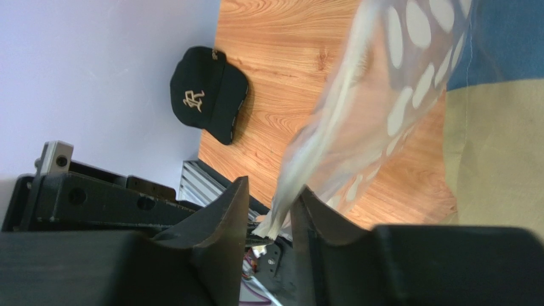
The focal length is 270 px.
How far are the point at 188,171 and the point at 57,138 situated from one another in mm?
303

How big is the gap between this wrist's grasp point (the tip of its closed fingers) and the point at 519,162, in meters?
0.171

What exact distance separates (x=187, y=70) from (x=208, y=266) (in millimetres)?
588

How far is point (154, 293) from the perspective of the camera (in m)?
0.040

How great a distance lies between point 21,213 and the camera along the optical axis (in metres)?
0.122

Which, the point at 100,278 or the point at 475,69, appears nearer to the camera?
the point at 100,278

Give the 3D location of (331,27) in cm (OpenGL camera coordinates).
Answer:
(9.6, 19.0, -41.5)

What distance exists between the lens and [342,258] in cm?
4.6

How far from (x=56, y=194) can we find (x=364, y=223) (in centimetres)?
36.6

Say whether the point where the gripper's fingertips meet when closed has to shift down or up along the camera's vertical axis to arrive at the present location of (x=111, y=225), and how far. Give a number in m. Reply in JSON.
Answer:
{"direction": "down", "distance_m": 0.019}

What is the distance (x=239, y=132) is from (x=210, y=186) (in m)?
0.175

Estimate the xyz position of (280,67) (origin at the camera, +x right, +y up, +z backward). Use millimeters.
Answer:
(22, 153, -496)

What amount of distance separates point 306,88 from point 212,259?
1.386ft

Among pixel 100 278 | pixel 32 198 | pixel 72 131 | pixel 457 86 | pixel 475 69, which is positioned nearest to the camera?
pixel 100 278

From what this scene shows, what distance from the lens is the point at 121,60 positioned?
0.573 meters

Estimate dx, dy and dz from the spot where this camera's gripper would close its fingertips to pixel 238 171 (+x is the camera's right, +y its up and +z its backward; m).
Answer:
(-0.064, -0.024, -0.449)

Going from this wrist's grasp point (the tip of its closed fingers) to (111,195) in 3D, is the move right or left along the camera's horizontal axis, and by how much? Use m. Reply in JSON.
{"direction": "left", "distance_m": 0.077}

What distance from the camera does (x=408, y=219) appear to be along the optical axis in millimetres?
347

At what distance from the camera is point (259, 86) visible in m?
0.540

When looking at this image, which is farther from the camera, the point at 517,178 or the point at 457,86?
the point at 457,86

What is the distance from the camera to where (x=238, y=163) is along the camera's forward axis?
0.600 metres

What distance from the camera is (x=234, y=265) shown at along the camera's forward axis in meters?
0.092

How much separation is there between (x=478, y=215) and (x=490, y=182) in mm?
27

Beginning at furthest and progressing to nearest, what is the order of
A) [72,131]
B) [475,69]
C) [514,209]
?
[72,131], [475,69], [514,209]

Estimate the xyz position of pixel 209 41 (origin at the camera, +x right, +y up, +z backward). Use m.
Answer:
(-0.143, 0.266, -0.659)

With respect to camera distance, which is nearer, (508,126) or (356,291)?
(356,291)

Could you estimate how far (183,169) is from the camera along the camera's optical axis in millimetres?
776
